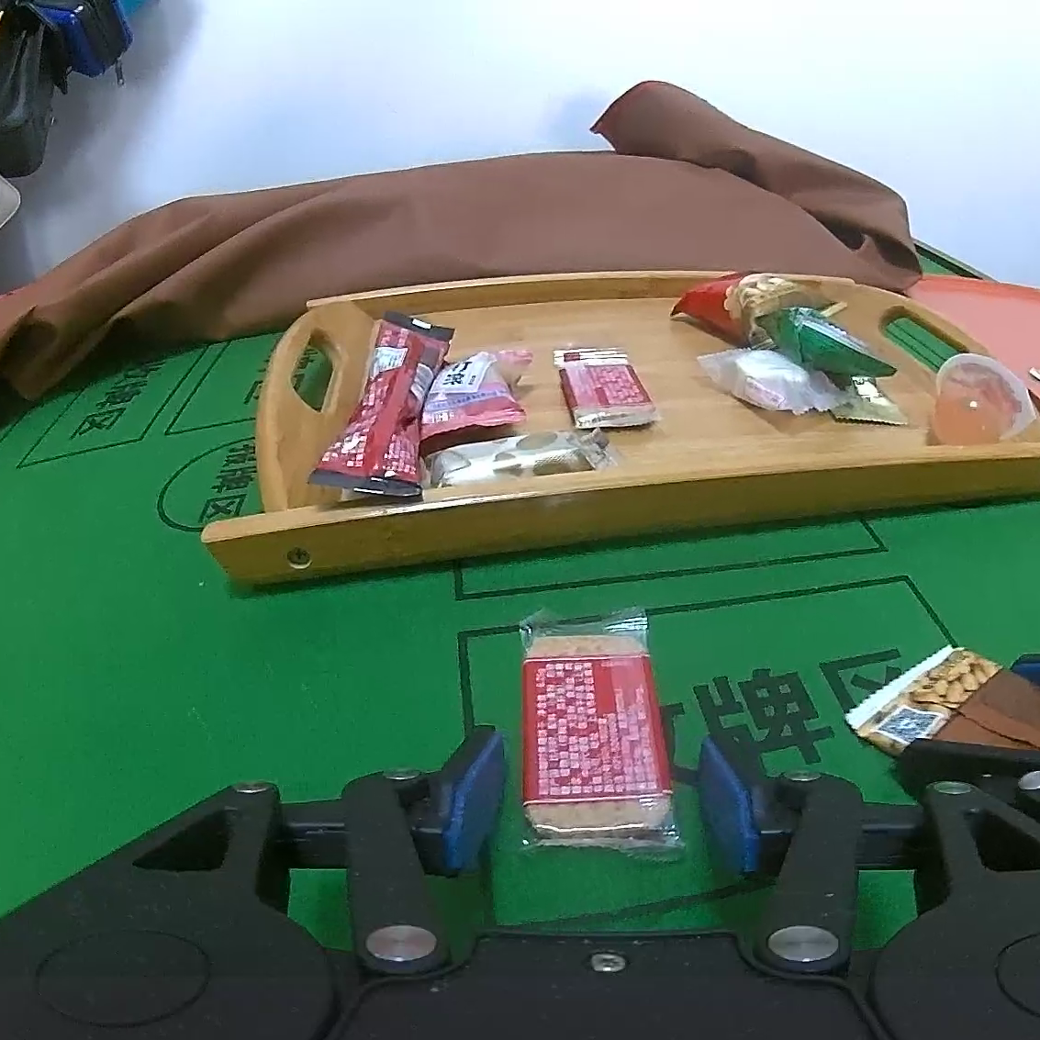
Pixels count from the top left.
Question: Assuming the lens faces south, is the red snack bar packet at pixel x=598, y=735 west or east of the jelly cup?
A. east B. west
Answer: A.

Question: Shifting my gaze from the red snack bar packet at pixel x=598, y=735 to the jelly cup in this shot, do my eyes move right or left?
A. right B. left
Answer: A.

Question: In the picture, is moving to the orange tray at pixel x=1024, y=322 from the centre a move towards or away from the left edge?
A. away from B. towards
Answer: A.

